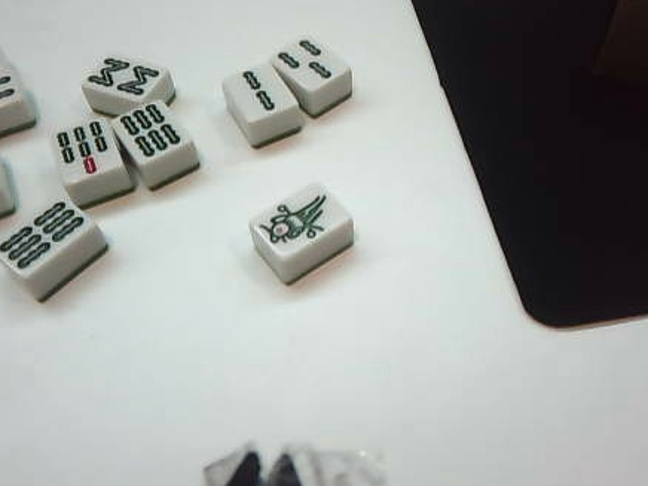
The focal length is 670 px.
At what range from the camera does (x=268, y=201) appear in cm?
36.8

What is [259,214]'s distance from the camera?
0.336 metres

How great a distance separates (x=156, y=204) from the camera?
37.2 cm

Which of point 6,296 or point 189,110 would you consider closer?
point 6,296

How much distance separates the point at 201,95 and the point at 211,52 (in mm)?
42

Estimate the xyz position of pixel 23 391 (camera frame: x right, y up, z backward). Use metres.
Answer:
(-0.137, -0.067, -0.313)

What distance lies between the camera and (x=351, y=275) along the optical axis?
0.337 metres

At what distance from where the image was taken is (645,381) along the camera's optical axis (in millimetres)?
295

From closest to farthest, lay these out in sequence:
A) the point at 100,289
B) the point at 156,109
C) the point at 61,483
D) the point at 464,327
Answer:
the point at 61,483 → the point at 464,327 → the point at 100,289 → the point at 156,109

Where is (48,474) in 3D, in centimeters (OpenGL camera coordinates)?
(-11.6, -9.7, -29.1)

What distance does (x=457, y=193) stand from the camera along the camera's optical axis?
362 millimetres

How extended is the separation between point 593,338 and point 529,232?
0.062 metres

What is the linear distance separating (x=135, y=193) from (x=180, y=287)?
0.071 m

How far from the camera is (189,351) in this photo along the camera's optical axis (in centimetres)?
31.9

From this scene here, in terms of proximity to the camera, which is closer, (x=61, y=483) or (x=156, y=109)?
(x=61, y=483)

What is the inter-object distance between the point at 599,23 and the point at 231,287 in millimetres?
296

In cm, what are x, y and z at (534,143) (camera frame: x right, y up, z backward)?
(11.9, 5.6, -37.7)

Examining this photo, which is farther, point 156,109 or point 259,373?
point 156,109

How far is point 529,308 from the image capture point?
318 millimetres

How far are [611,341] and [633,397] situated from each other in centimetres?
2.7

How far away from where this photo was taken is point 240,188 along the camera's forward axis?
0.375m

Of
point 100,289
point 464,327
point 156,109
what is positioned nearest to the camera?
point 464,327

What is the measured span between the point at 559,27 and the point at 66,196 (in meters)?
0.323
